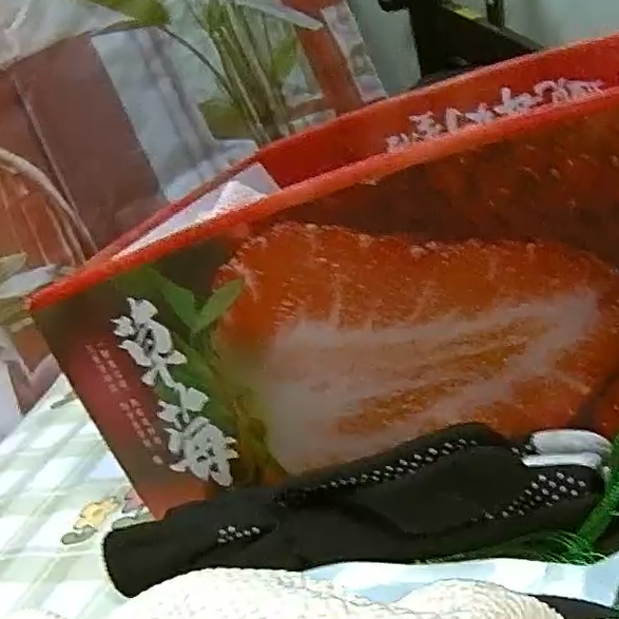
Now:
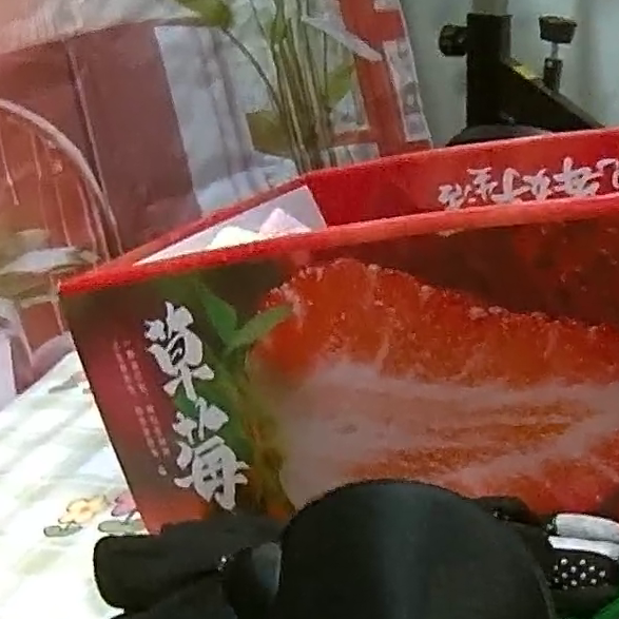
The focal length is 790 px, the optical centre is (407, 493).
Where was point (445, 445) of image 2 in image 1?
[414, 385]
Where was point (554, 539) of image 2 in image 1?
[530, 458]
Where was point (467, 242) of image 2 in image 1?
[392, 185]
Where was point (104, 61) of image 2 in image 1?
[48, 81]
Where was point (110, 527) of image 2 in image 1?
[120, 523]
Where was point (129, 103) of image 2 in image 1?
[80, 116]
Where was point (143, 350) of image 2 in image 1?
[117, 348]
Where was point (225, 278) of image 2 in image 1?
[177, 265]
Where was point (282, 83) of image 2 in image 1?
[228, 69]
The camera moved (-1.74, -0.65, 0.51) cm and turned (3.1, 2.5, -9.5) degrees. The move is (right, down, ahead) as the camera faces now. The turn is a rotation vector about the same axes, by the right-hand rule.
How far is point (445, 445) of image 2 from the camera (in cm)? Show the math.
In image 1: (414, 385)
Lens distortion: small
Without the rotation = (414, 385) rotated by (-3.1, -2.5, 9.5) degrees = (394, 428)
Shift in x = 394 - 445 = -51 px
Pixels from centre = 394 - 407 = -13 px
Depth = (focal length * move right - pixels from centre * move ahead) / shift = (790 * (-1.74) - (-13) * 0.51) / (-51) = (-1374.6 - (-6.63)) / (-51) = -1367.97 / (-51) = 26.8 cm
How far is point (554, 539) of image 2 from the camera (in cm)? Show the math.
In image 1: (530, 458)
Lens distortion: small
Without the rotation = (530, 458) rotated by (-3.1, -2.5, 9.5) degrees = (496, 518)
Shift in x = 496 - 554 = -58 px
Pixels from centre = 496 - 407 = 89 px
Depth = (focal length * move right - pixels from centre * move ahead) / shift = (790 * (-1.74) - 89 * 0.51) / (-58) = (-1374.6 - 45.39) / (-58) = -1419.99 / (-58) = 24.5 cm
